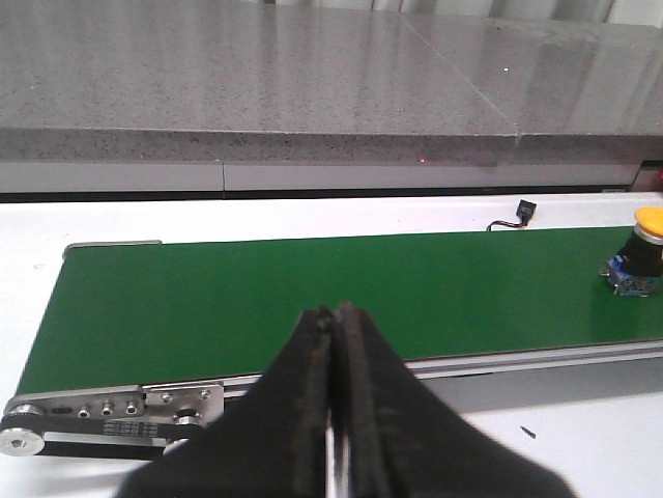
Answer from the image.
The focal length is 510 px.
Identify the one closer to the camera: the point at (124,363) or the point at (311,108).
Checking the point at (124,363) against the point at (311,108), the one with less depth is the point at (124,363).
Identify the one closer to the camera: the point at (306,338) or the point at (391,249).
Checking the point at (306,338) against the point at (391,249), the one with less depth is the point at (306,338).
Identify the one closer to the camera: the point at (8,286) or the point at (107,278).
Checking the point at (8,286) against the point at (107,278), the one with less depth is the point at (107,278).
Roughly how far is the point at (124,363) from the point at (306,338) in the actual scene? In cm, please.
The segment joining the point at (124,363) and the point at (306,338) has a length of 28.6cm.
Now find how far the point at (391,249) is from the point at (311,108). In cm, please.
In the real scene, the point at (311,108) and the point at (391,249) are separated by 26.5cm, point to point.
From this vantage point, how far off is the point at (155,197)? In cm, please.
The distance from the camera to the point at (155,197) is 62.8cm.
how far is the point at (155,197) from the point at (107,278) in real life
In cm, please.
Taking depth into account, the point at (107,278) and the point at (155,197) are 23.4cm apart.
